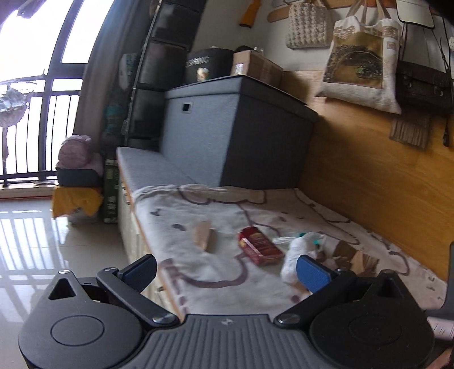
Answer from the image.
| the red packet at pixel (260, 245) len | 3.4 inches |
